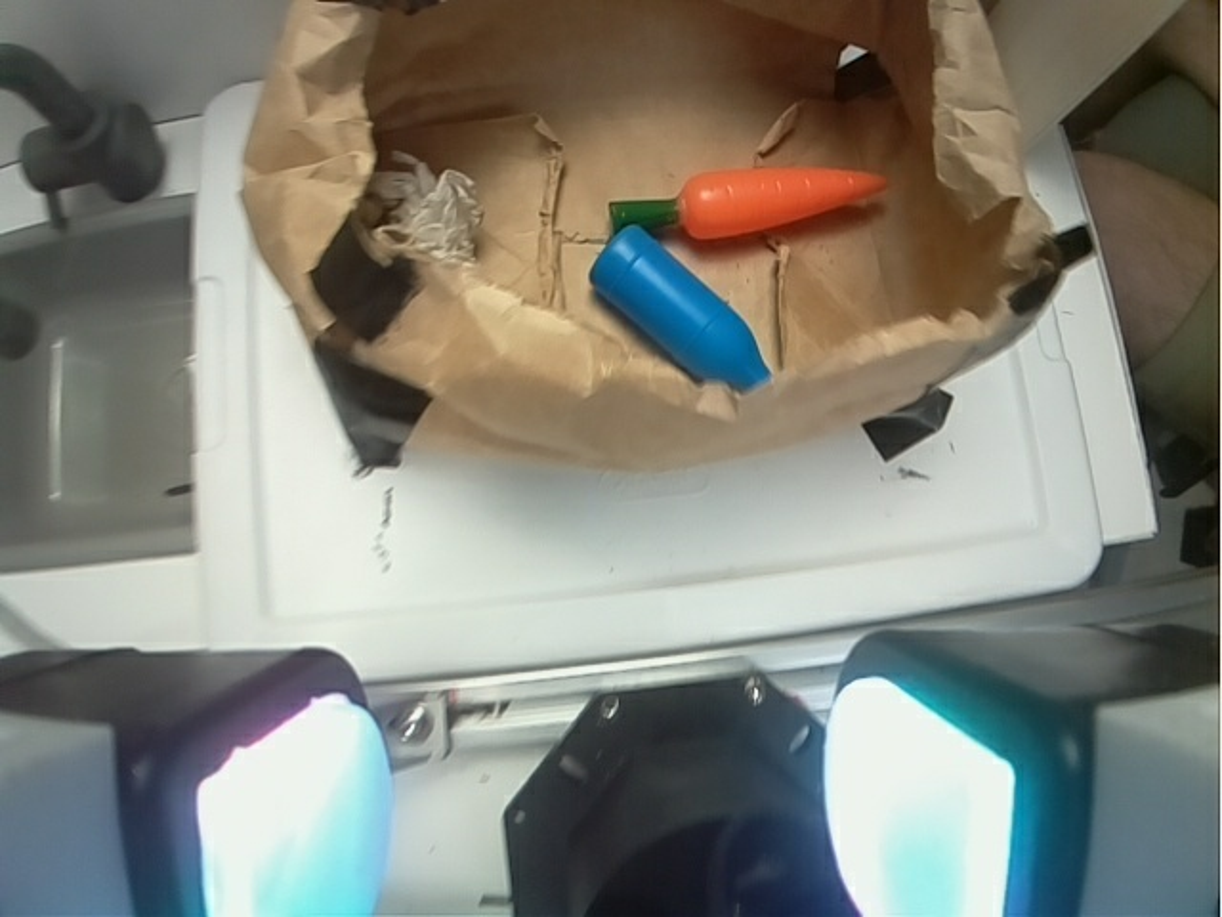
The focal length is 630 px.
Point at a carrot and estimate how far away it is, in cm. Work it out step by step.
Location: (779, 197)
Edges: (611, 214), (881, 190)
Size in pixels = √((881 - 611)² + (214 - 190)²) = 271 px
Physical size ≈ 12.3 cm
Distance = focal length · physical size / size in pixels = 630 · 12.3 / 271 = 28.6 cm
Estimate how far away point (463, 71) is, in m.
0.283
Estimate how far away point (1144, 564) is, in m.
0.274
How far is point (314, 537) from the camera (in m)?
0.276
